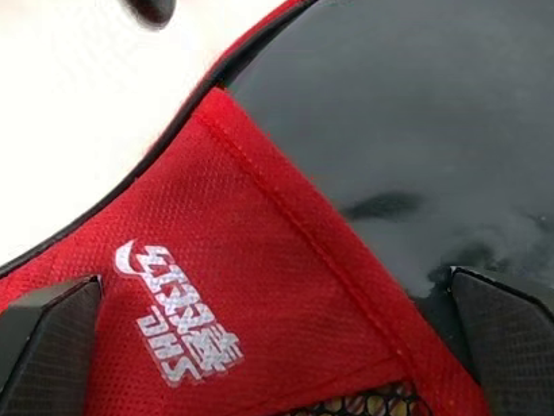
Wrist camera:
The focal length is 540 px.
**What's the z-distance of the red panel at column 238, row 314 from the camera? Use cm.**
Somewhere near 9.7 cm.

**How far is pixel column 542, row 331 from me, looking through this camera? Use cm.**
7.7 cm, roughly.

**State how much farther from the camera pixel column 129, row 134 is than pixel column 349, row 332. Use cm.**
5.8 cm farther.

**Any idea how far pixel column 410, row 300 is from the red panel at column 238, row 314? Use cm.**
Approximately 3.1 cm.

